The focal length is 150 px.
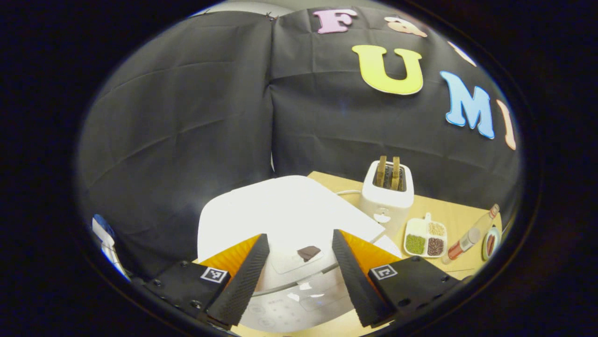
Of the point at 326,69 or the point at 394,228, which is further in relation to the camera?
the point at 326,69

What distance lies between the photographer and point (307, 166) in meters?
0.873

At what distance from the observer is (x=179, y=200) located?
1.814ft

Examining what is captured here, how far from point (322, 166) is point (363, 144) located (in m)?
0.268

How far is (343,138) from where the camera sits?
0.687 meters

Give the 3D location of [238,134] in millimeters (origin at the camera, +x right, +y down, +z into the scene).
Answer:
(-335, -220, 742)

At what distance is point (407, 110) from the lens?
0.462m

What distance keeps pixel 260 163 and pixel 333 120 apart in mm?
525

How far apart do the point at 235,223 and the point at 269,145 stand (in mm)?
795

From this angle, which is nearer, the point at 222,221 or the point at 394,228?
the point at 222,221

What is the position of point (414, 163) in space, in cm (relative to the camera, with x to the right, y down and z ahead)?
(52.1, -3.7, 53.3)

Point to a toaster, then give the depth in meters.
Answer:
(387,191), 0.313 meters

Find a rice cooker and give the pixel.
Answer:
[280,220]

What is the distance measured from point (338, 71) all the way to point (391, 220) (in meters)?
0.724

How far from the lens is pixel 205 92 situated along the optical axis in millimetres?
519

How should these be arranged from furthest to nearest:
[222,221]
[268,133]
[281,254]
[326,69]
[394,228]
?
1. [268,133]
2. [326,69]
3. [394,228]
4. [222,221]
5. [281,254]

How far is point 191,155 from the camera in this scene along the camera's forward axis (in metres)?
0.571

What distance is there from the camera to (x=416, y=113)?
441 millimetres

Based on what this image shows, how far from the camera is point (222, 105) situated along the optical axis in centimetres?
61.6
